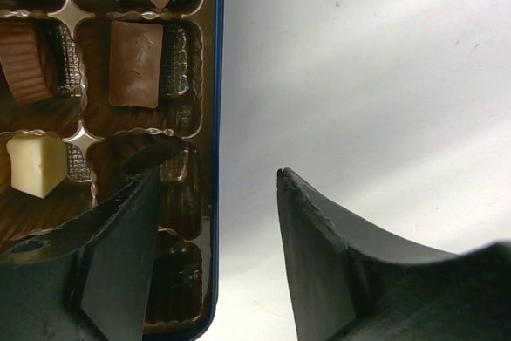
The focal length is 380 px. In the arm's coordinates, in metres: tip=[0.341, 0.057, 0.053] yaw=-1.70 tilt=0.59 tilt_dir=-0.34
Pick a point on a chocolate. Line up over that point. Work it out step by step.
Chocolate: at (24, 53)
Going straight down, the gripper lands at: (217, 172)
Gap right in the picture ≈ -0.074 m
Gap up in the picture ≈ 0.047 m
Picture right, in the arm's axes = (cos(yaw), sin(yaw)) = (cos(-1.70), sin(-1.70)) = (-0.129, -0.992)
Picture up, in the arm's axes = (-sin(yaw), cos(yaw)) = (0.992, -0.129)
Move = gap right × picture right + gap up × picture up = -0.074 × (-0.129, -0.992) + 0.047 × (0.992, -0.129) = (0.056, 0.067) m
Goal = tip + move = (0.341, 0.057) + (0.056, 0.067) = (0.397, 0.124) m
Length of the move = √(0.056² + 0.067²) = 0.087 m
Lined up to begin with (within 0.02 m)? 0.087 ≥ 0.02, so no
